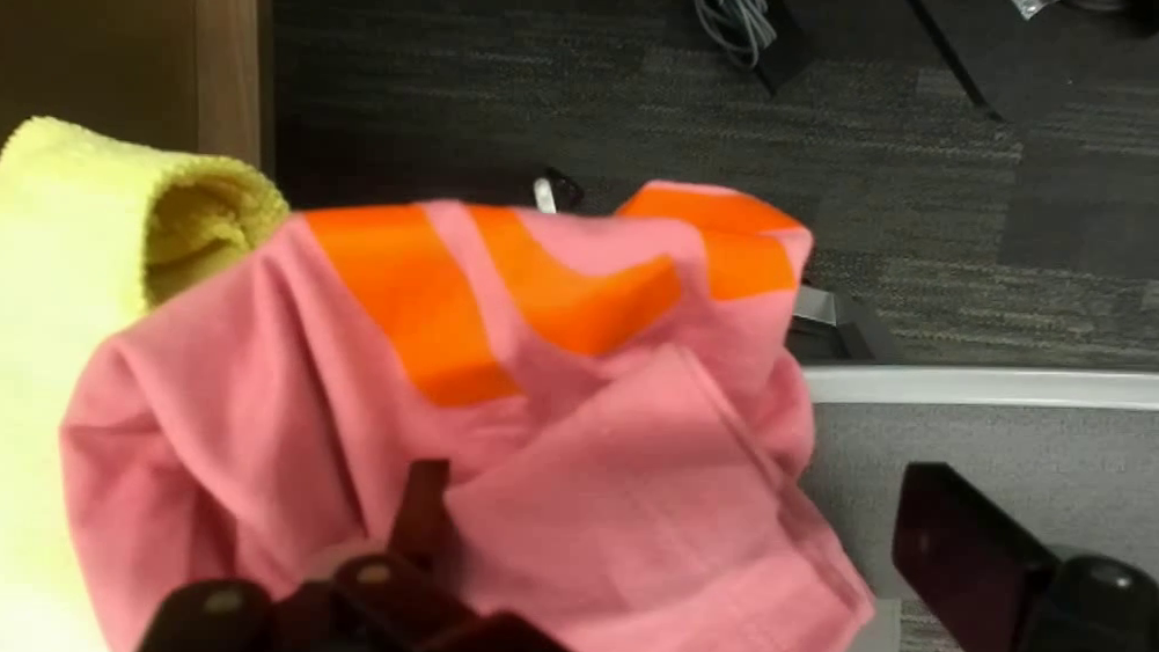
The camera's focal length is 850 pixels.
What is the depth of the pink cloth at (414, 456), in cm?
16.2
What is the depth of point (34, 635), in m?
0.195
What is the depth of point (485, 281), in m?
0.154
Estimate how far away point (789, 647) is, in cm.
15.0
